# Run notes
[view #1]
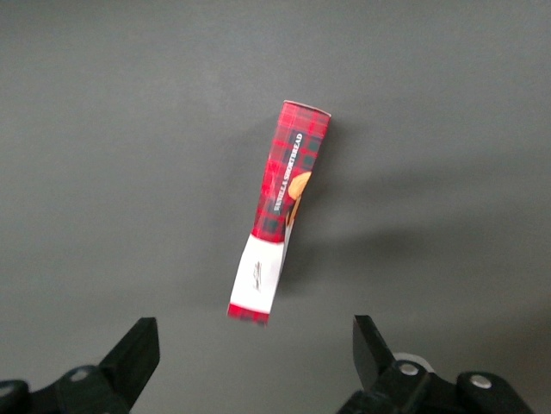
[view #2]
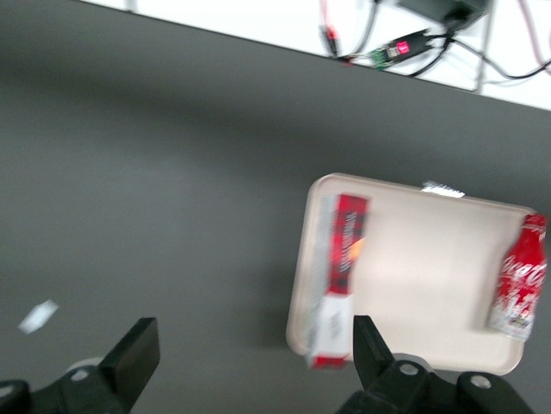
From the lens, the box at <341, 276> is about 15.4 inches away.
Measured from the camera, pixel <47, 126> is 17.8 inches away.
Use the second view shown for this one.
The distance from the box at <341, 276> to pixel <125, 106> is 14.5 inches.
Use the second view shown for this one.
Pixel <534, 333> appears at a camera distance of 21.1 inches.
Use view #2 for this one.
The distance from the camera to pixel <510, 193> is 20.8 inches.
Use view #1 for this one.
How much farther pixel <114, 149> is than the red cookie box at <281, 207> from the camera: 4.0 inches.
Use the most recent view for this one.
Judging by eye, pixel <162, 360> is 18.6 inches from the camera.
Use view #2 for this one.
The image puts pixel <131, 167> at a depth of 18.3 inches.
